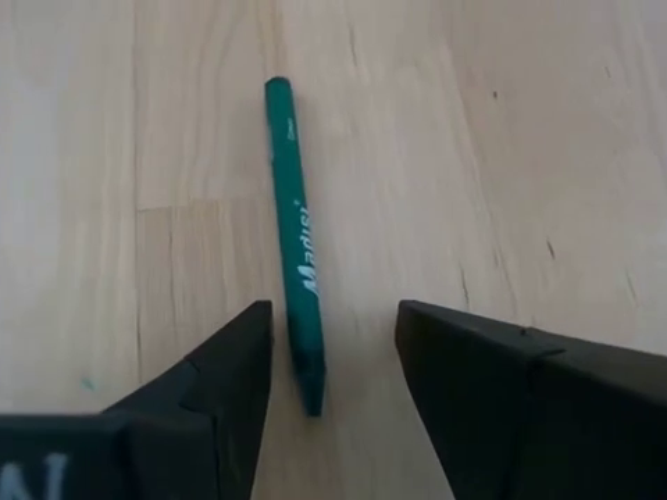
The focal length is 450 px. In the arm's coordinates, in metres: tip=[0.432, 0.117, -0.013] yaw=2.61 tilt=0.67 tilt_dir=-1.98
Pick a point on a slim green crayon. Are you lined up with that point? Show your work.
Slim green crayon: pixel (295, 236)
Where the gripper would land if it went straight down: (342, 327)
Offset right in the image ≈ -0.010 m
Offset up in the image ≈ 0.022 m
Image right, in the arm's axes = (cos(yaw), sin(yaw)) = (cos(2.61), sin(2.61)) = (-0.862, 0.507)
Image up, in the arm's axes = (-sin(yaw), cos(yaw)) = (-0.507, -0.862)
Move = offset right × image right + offset up × image up = -0.010 × (-0.862, 0.507) + 0.022 × (-0.507, -0.862) = (-0.003, -0.024) m
Target = tip + move = (0.432, 0.117) + (-0.003, -0.024) = (0.429, 0.093) m
Length of the move = √((-0.003)² + (-0.024)²) = 0.024 m
Lined up (within 0.02 m)? 0.024 ≥ 0.02, so no
